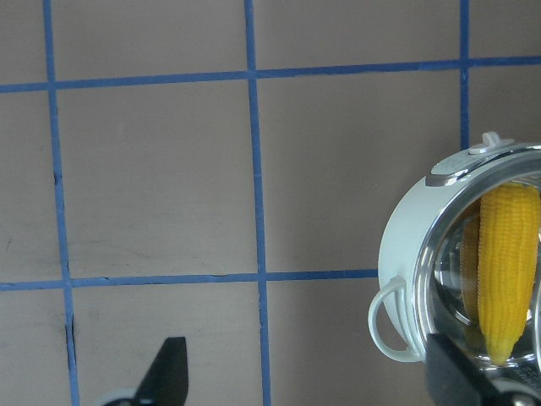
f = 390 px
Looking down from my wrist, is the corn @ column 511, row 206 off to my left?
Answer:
No.
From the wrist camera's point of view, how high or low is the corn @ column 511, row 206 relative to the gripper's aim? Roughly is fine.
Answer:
0.03 metres up.
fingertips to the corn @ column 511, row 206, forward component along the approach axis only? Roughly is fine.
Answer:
About 0.20 metres.
